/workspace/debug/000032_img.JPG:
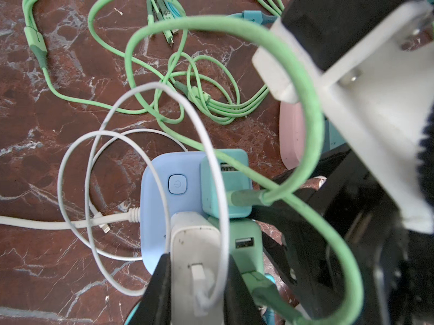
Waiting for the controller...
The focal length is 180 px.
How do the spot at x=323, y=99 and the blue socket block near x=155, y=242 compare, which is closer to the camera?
spot at x=323, y=99
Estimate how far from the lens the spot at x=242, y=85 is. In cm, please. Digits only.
21.2
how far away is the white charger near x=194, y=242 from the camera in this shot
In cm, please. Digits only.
8.1
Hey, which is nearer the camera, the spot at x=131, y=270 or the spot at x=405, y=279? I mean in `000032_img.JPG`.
spot at x=405, y=279
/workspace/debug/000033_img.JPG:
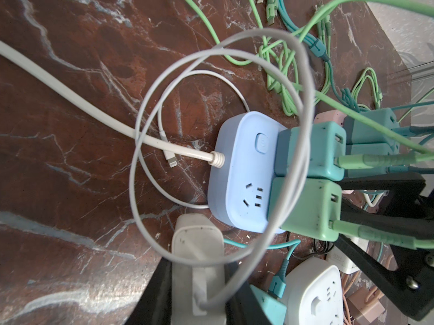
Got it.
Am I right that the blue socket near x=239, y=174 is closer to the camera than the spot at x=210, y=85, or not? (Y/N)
Y
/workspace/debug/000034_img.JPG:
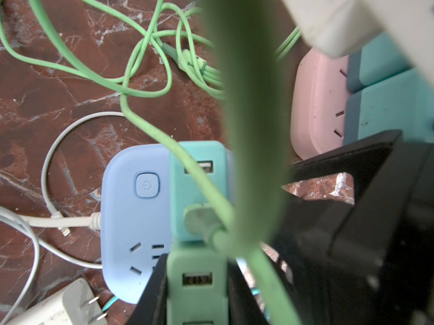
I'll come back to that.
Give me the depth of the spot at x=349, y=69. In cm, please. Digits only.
14.1
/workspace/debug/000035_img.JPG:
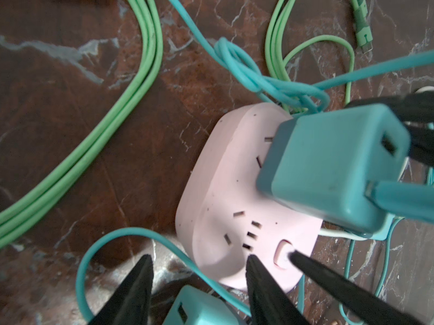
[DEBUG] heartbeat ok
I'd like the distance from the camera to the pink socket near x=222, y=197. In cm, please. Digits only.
9.2
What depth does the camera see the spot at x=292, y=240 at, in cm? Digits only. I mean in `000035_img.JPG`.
12.3
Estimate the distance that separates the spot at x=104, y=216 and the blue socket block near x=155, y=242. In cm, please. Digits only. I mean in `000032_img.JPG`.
6.7
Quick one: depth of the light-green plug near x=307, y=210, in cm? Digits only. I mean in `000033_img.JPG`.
14.4
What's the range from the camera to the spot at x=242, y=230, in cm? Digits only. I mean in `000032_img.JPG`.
11.1
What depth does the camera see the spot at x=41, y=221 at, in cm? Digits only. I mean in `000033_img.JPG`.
10.0
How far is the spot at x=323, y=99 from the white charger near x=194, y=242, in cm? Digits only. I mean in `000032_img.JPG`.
7.6
